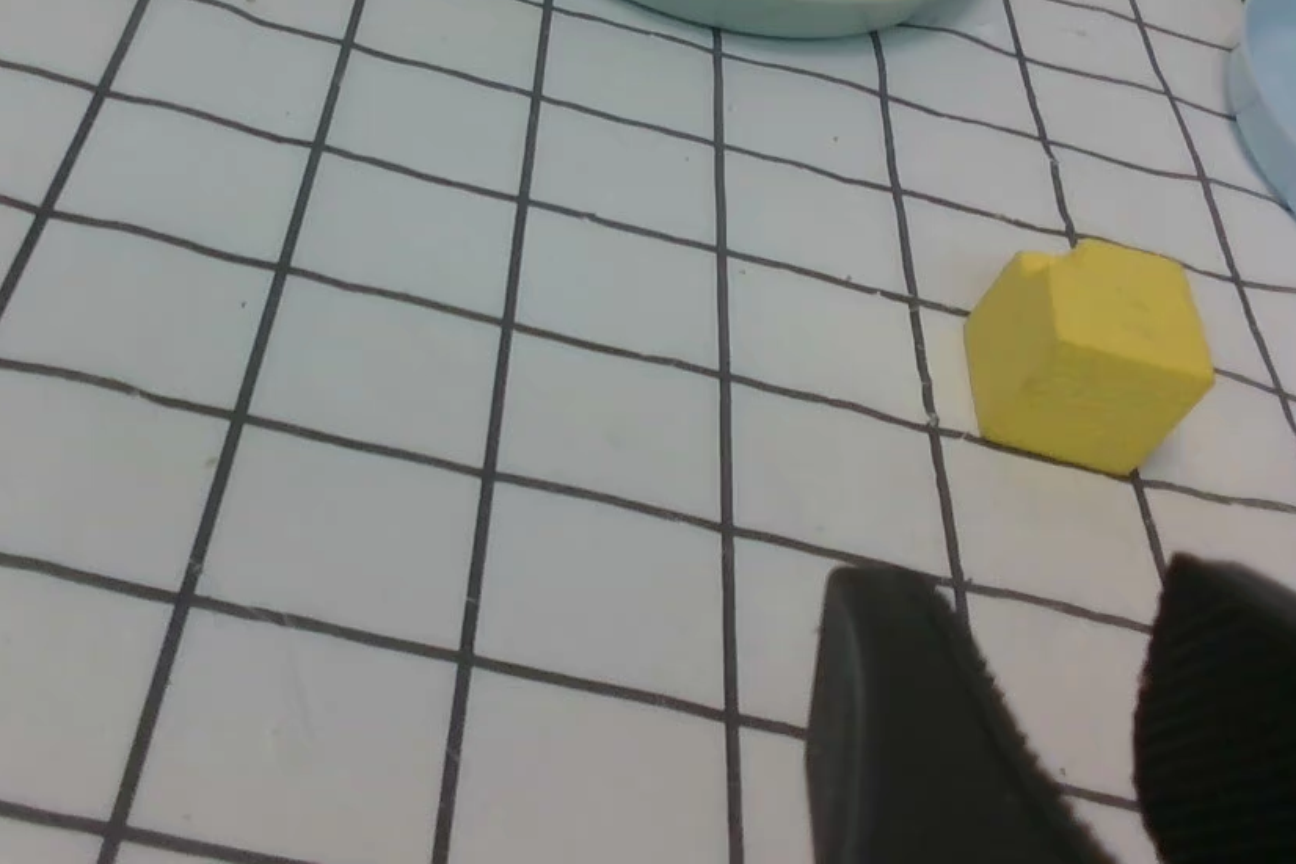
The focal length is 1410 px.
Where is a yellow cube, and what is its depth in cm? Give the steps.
Position in the image: (1083, 355)
Endpoints: (967, 321), (1212, 385)
Apparent span = √((1212 - 967)² + (385 - 321)²) = 253 px
True span ≈ 5.2 cm
Distance from the camera = focal length · true span / apparent span = 1410 · 5.2 / 253 = 29.0 cm
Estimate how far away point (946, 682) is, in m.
0.097
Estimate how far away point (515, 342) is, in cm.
28.8
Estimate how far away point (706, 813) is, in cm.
22.8
